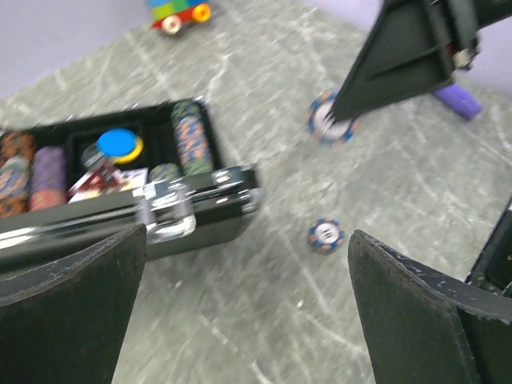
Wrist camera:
(1) In 3D, how far are the fingertips from the case at pixel (197, 210), in cm? No need to be exact.
Solution: approx. 6 centimeters
(2) For alignment with the blue disc at pixel (116, 143), is a rightward move of the end effector required? Write 1 for yes and 0 for no.
Solution: 0
(3) The blue disc at pixel (116, 143): how far in front of the fingers, along the direction the hand points, in cm? No need to be exact.
Solution: approx. 28 centimeters
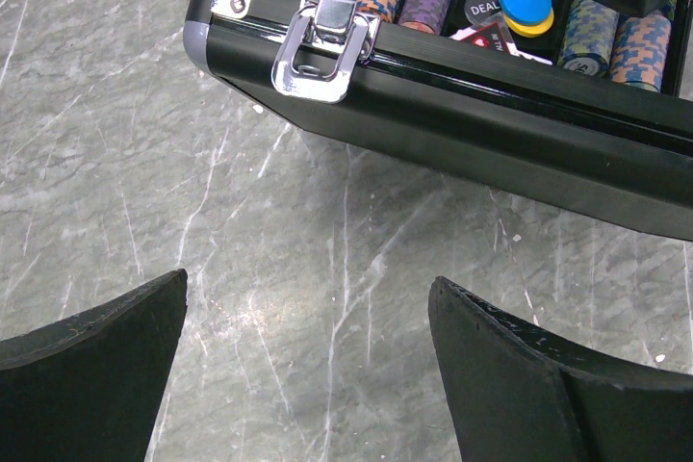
(4) In 3D, how far are the fingertips from the case at pixel (598, 146), in cm? No need to be exact.
Solution: approx. 11 centimeters
(5) For alignment with the yellow disc at pixel (529, 31), is a rightward move of the end effector required? Write 1 for yes and 0 for no.
Solution: 1
(6) The yellow disc at pixel (529, 31): how far in front of the fingers, along the direction the hand points, in cm? No need to be exact.
Solution: approx. 31 centimeters
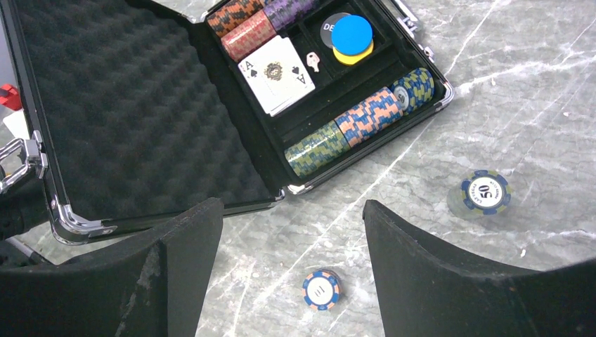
(7) In 3D, how far are the fingertips from the case at pixel (156, 136), in cm? No need to be exact.
Solution: approx. 19 centimeters
(8) For alignment with the chip at pixel (321, 287), is a rightward move of the end effector required? Write 1 for yes and 0 for no.
Solution: 1
(9) The blue disc at pixel (353, 31): how far in front of the fingers, along the direction the hand points, in cm? No need to be exact.
Solution: approx. 29 centimeters
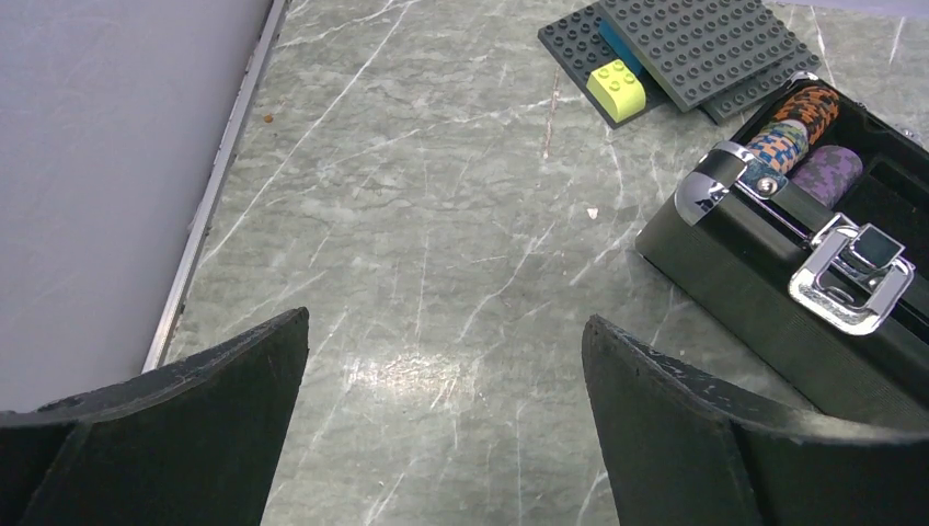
(10) In 3D, how far are the fingertips from the case at pixel (801, 271), in cm? No need to be exact.
Solution: approx. 12 centimeters
(11) For alignment with the purple tube at pixel (830, 170), is a rightward move of the end effector required? Write 1 for yes and 0 for no.
Solution: 1
(12) The yellow-green brick at pixel (614, 87): how far in front of the fingers, along the direction the hand points, in cm? No need to be exact.
Solution: approx. 31 centimeters
